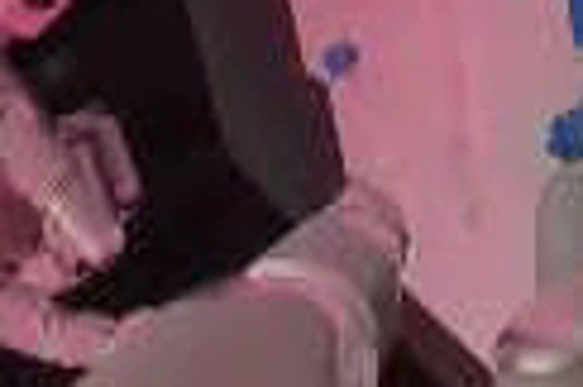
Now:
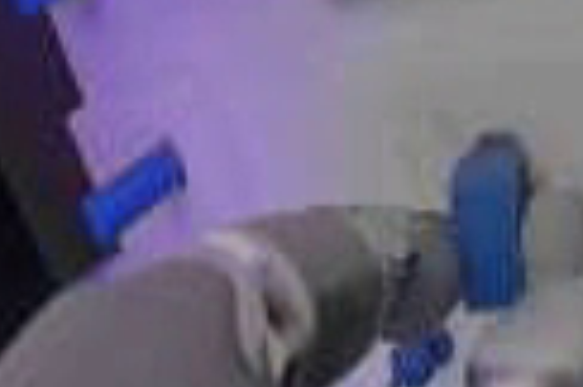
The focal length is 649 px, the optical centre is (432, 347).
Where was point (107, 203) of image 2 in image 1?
out of view
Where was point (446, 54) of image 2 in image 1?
out of view
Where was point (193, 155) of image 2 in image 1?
out of view
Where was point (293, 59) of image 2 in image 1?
out of view
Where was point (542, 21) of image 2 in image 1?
out of view
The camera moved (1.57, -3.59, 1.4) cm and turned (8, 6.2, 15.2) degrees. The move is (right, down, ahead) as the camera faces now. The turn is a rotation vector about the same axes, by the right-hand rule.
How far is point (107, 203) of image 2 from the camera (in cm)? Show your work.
Match in image 1: out of view, so can't triangulate
Depth ≈ 20.6 cm
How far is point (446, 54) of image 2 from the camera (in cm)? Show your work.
Match in image 1: out of view, so can't triangulate
Depth ≈ 13.1 cm
